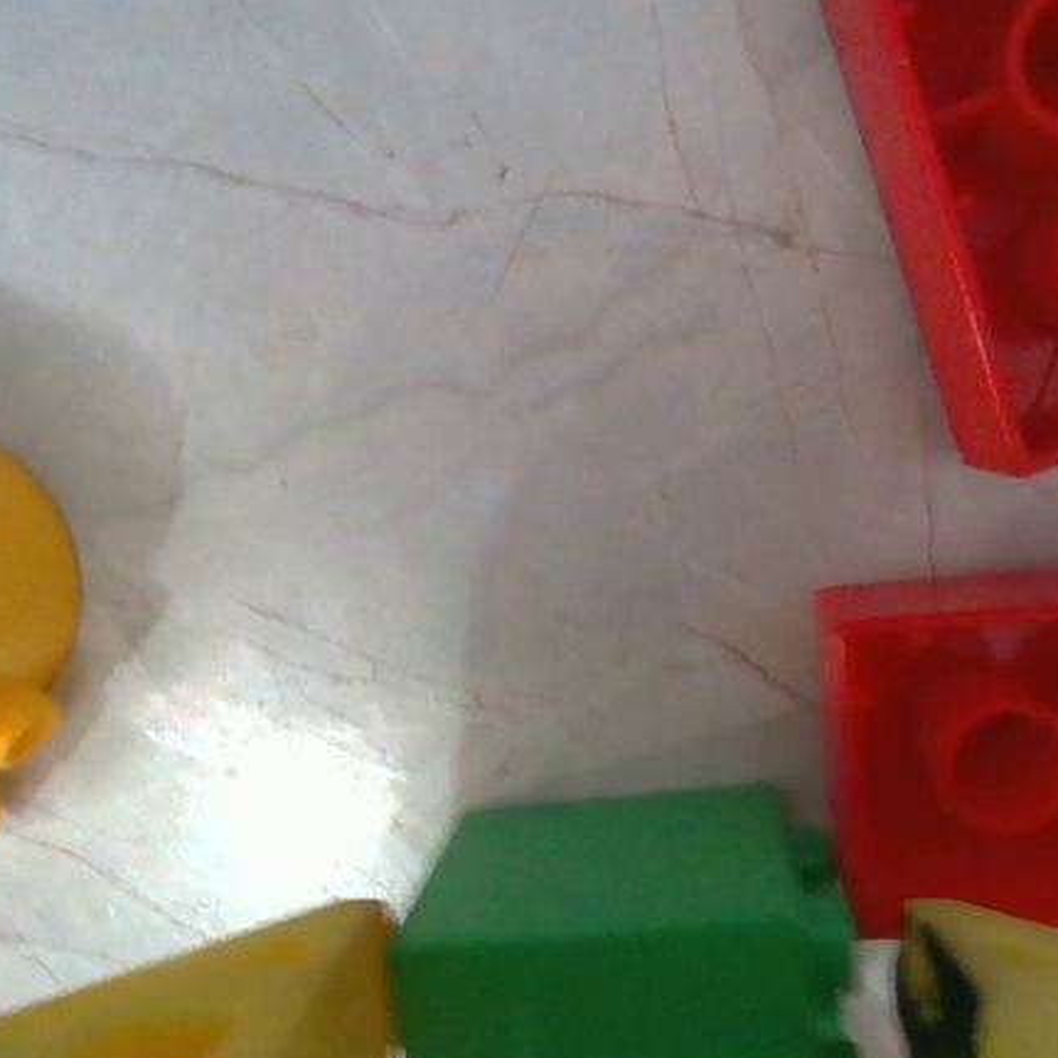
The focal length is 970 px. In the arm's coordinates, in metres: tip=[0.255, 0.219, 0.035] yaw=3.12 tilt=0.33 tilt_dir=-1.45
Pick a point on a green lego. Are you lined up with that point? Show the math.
Green lego: at (623, 970)
Going straight down, the gripper lands at: (646, 951)
Offset right in the image ≈ -0.002 m
Offset up in the image ≈ 0.001 m
Image right, in the arm's axes = (cos(yaw), sin(yaw)) = (cos(3.12), sin(3.12)) = (-1.000, 0.022)
Image up, in the arm's axes = (-sin(yaw), cos(yaw)) = (-0.022, -1.000)
Move = offset right * image right + offset up * image up = -0.002 * (-1.000, 0.022) + 0.001 * (-0.022, -1.000) = (0.002, -0.001) m
Goal = tip + move = (0.255, 0.219) + (0.002, -0.001) = (0.257, 0.218) m
Length of the move = sqrt(0.002^2 + (-0.001)^2) = 0.002 m
Lined up (within 0.02 m)? 0.002 < 0.02, so yes
